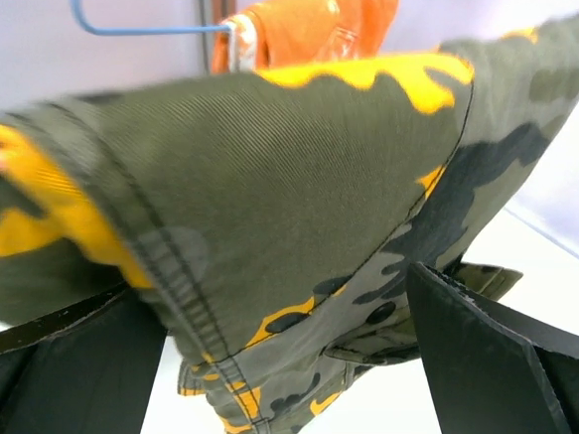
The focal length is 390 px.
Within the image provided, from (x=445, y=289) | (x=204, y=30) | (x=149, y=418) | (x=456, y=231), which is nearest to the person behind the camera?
(x=445, y=289)

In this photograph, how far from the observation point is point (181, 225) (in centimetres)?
9.0

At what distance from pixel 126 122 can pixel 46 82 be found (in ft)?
1.488

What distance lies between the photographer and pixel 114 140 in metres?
0.078

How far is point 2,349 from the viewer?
0.073 metres

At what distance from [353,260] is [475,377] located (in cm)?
6.1

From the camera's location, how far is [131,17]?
1.488 ft

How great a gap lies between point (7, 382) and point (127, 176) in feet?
0.133

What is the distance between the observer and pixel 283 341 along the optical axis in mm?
155

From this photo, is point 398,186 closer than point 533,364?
No

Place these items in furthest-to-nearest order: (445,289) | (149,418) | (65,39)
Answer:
(65,39)
(149,418)
(445,289)

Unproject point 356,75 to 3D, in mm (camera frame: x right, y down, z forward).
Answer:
(18, -39, 107)

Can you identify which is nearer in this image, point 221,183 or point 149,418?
point 221,183

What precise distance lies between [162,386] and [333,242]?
0.339 metres

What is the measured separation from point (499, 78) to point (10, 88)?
0.477 meters

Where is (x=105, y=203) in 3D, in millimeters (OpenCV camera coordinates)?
(-36, -3, 78)

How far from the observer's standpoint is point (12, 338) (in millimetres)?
80

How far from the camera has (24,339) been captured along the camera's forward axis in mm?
79

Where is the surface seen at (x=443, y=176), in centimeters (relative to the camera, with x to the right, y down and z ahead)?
(5.8, -1.5, 14.5)

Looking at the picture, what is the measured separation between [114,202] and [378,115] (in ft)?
0.233

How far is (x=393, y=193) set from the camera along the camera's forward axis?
13.0 centimetres

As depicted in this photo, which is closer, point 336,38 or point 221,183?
point 221,183

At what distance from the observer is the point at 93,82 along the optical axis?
0.476 metres
